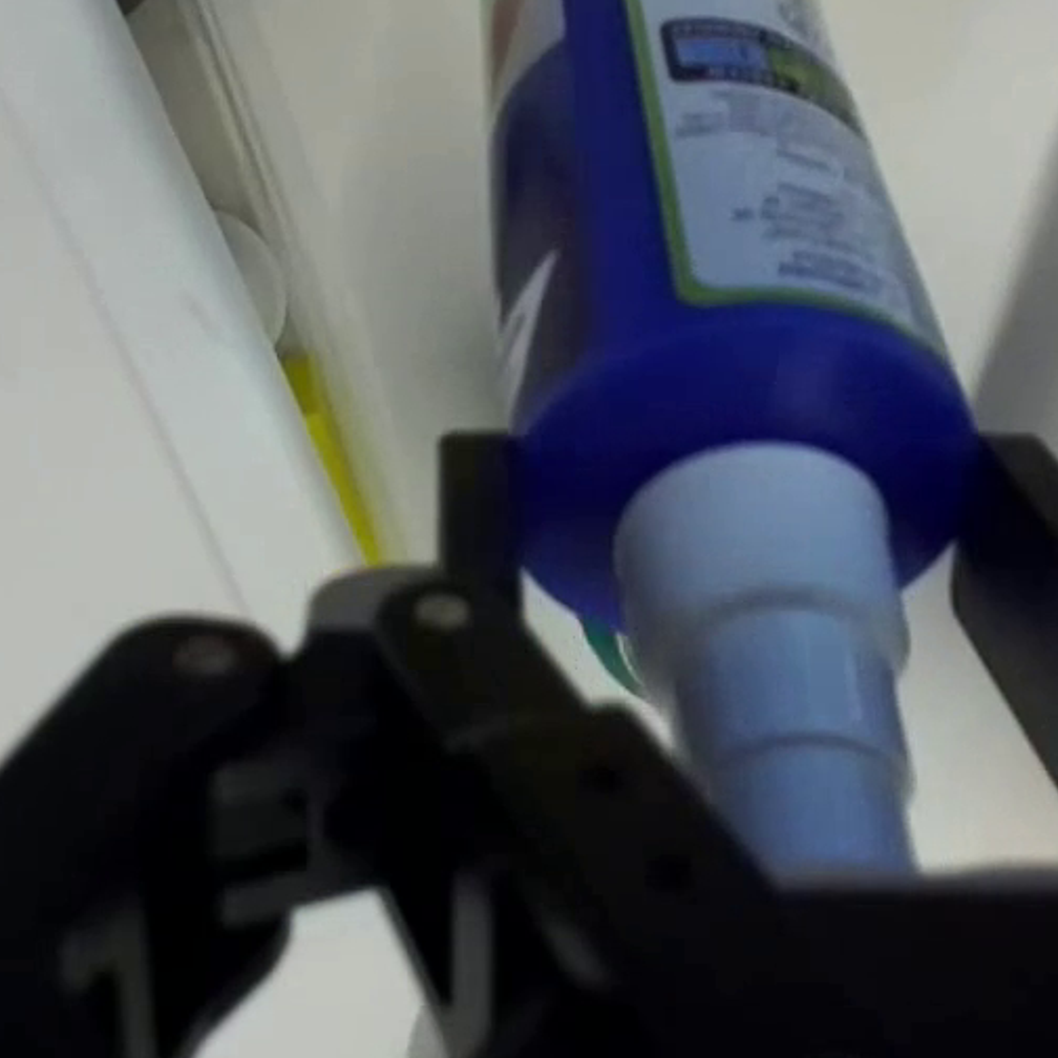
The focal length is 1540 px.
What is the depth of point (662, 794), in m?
0.095
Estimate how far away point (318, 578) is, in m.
0.307
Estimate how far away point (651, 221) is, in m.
0.169
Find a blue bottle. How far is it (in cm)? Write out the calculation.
Position in the image: (735, 395)
Opposite edges: (499, 359), (929, 308)
Apparent size = sqrt((929 - 499)^2 + (359 - 308)^2) = 433 px
True size: about 4.7 cm
Depth = focal length * true size / apparent size = 1540 * 4.7 / 433 = 16.7 cm
